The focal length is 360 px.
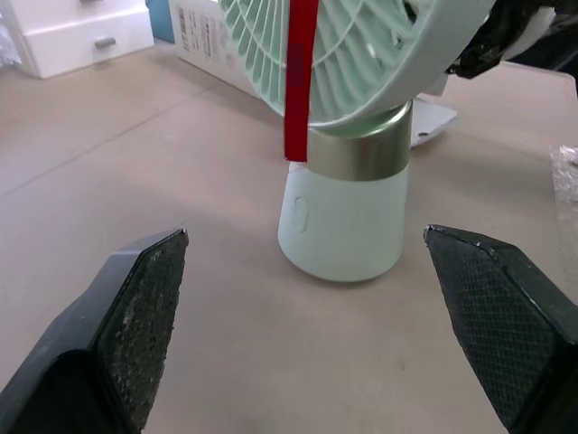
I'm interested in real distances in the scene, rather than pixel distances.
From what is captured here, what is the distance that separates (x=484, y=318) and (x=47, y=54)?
487mm

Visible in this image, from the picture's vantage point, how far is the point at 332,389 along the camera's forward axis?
151mm

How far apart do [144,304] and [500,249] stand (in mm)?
75

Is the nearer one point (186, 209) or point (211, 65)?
point (186, 209)

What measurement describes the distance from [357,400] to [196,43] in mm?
419

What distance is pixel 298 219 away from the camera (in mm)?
197

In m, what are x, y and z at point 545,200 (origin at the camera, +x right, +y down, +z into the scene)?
(0.195, -0.010, 0.267)

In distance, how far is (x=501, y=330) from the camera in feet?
0.222

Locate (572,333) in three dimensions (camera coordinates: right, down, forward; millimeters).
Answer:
(45, 19, 56)

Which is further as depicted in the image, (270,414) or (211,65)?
(211,65)

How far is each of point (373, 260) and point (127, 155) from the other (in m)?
0.213

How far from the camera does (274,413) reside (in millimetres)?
140

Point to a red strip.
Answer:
[301,81]

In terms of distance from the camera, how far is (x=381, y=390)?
0.491 feet

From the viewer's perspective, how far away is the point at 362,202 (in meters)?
0.183

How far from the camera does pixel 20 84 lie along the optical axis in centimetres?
37.7

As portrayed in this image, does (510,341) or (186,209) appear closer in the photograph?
(510,341)

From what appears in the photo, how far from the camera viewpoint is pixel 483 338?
7.3 cm
